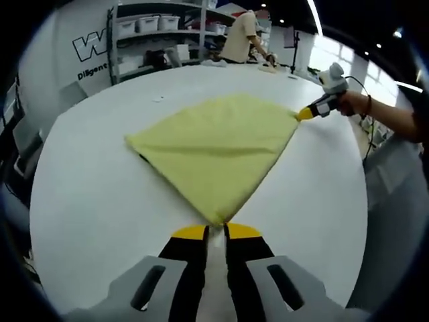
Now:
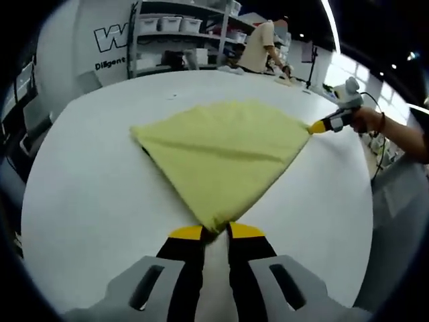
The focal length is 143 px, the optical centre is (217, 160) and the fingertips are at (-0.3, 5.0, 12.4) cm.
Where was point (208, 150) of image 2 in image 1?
[203, 151]
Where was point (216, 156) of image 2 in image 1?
[212, 156]
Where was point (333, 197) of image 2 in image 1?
[325, 181]
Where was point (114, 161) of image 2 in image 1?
[114, 172]
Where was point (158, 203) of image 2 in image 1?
[162, 206]
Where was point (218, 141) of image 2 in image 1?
[211, 141]
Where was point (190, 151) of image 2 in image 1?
[186, 154]
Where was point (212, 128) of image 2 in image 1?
[204, 128]
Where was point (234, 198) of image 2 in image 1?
[232, 193]
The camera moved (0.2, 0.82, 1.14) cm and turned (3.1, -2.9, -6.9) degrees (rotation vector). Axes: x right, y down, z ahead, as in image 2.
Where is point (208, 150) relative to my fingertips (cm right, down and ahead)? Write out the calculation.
In image 1: (203, 151)
Lens distortion: small
Corrected for the turn = (203, 151) rotated by (-3.1, 2.9, 6.9) degrees = (211, 158)
Disparity in y = 158 - 150 = 8 px, too small to triangulate
Depth ≈ 19.6 cm
Right of the camera = (x - centre x) × depth / focal length = (208 - 217) × 19.6 / 143 = -1.2 cm
Down from the camera = (y - centre y) × depth / focal length = (150 - 160) × 19.6 / 143 = -1.4 cm
Offset = (right, down, depth) - fingertips = (-1.2, -1.4, 19.6) - (-0.3, 5.0, 12.4) = (-0.9, -6.4, 7.2) cm
Would closing now pinch that exact spot? no
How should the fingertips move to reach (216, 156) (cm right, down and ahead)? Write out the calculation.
In image 1: (212, 156)
Lens distortion: small
Corrected for the turn = (212, 156) rotated by (-3.1, 2.9, 6.9) degrees = (219, 164)
Disparity in y = 164 - 156 = 8 px, too small to triangulate
Depth ≈ 19.1 cm
Right of the camera = (x - centre x) × depth / focal length = (216 - 217) × 19.1 / 143 = -0.1 cm
Down from the camera = (y - centre y) × depth / focal length = (156 - 160) × 19.1 / 143 = -0.5 cm
Offset = (right, down, depth) - fingertips = (-0.1, -0.5, 19.1) - (-0.3, 5.0, 12.4) = (0.2, -5.5, 6.7) cm
Would closing now pinch that exact spot? no
